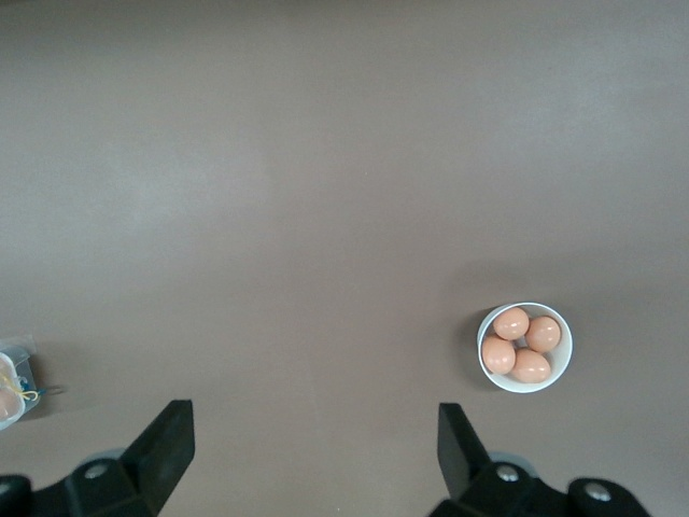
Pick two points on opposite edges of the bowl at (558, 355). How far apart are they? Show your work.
Physical size ≈ 11.5 cm
Edges: (524, 302), (524, 392)
Apparent size = 392 - 302 = 90 px
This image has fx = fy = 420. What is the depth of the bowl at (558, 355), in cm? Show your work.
Depth = focal length * physical size / apparent size = 420 * 11.5 / 90 = 53.7 cm
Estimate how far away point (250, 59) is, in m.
0.53
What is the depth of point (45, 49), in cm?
53.0
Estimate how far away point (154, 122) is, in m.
0.54
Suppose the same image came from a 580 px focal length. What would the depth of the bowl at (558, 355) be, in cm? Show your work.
Depth = focal length * physical size / apparent size = 580 * 11.5 / 90 = 74.1 cm
